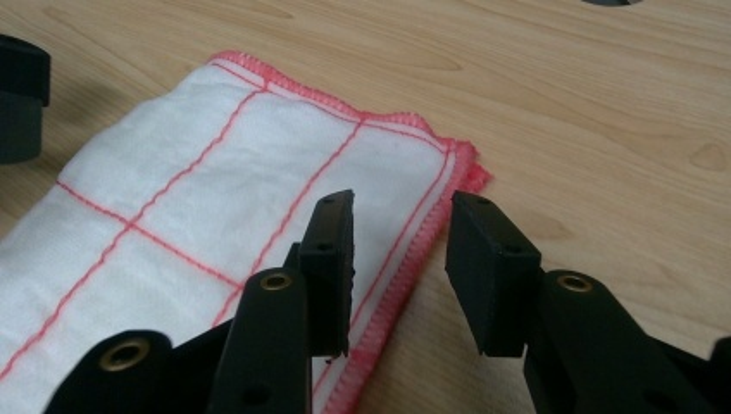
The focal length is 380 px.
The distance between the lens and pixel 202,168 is 14 cm.
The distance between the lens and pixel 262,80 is 16 cm.
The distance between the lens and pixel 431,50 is 18 cm.
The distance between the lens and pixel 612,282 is 12 cm.
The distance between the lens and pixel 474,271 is 8 cm.
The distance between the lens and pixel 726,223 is 13 cm.
